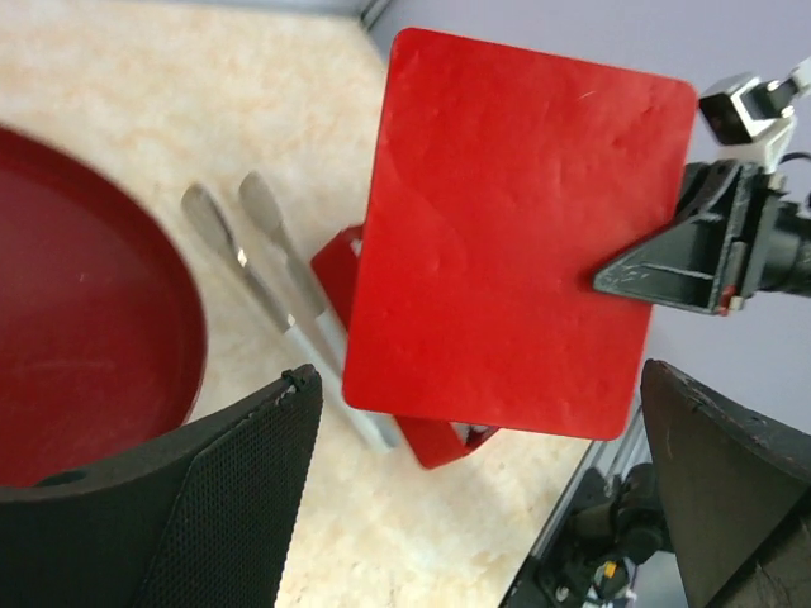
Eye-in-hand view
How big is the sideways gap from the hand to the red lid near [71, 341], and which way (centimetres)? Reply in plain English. The sideways correction needed to align the end effector with the red lid near [71, 341] is 28.4 cm to the left.
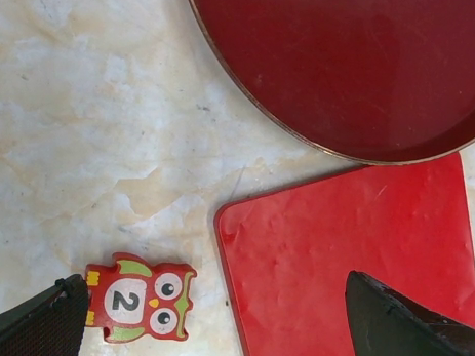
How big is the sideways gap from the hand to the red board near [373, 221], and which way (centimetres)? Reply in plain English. The sideways correction needed to align the end effector with the red board near [373, 221] is 11.7 cm to the right.
